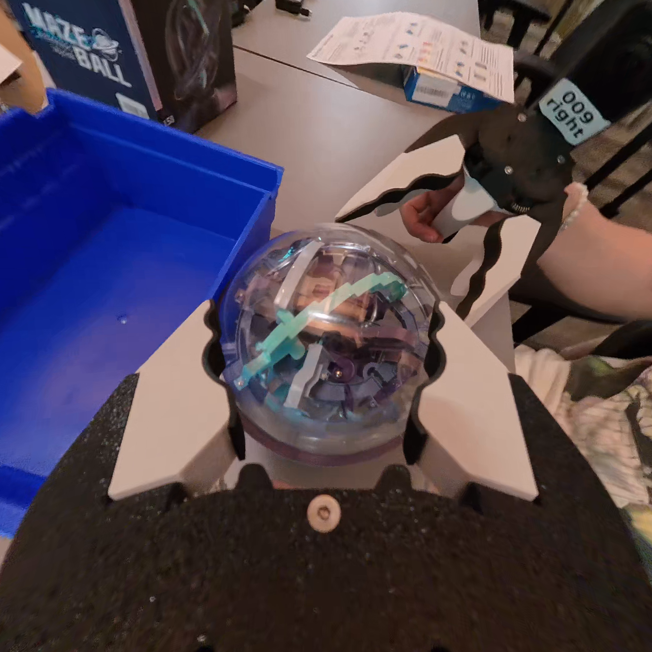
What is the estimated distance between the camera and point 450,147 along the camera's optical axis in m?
0.189

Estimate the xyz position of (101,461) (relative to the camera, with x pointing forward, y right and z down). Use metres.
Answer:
(0.062, -0.051, 0.031)

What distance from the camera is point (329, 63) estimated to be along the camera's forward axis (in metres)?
0.571

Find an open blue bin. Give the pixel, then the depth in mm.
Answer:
[141,247], 296 mm

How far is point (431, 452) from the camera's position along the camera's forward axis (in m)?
0.067

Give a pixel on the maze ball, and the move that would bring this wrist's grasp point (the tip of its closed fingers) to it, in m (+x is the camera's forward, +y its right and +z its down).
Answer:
(328, 338), offset (-0.016, 0.001, 0.021)

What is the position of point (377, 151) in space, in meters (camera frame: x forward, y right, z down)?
(0.458, 0.087, -0.291)

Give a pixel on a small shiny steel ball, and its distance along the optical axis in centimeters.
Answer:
[338, 373], 14.0 centimeters

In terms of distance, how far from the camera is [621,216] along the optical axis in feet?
6.249

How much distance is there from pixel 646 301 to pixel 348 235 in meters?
0.381

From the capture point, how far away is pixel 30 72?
0.781 feet

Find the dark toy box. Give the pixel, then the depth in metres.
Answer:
(123, 53), 0.289 metres

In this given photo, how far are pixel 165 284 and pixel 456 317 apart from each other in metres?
0.279

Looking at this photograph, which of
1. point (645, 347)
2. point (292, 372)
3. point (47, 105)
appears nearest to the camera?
point (292, 372)

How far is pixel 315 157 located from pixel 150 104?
215mm

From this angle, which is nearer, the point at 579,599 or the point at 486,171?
the point at 579,599

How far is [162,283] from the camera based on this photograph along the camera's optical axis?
282mm

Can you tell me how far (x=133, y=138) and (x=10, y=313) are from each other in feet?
0.630

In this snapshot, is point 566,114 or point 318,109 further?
point 318,109

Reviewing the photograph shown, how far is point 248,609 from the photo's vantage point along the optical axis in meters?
0.040

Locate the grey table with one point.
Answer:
(310, 141)

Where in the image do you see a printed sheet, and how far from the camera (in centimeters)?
[416, 53], 56.2 centimeters

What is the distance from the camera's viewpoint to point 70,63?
325 millimetres
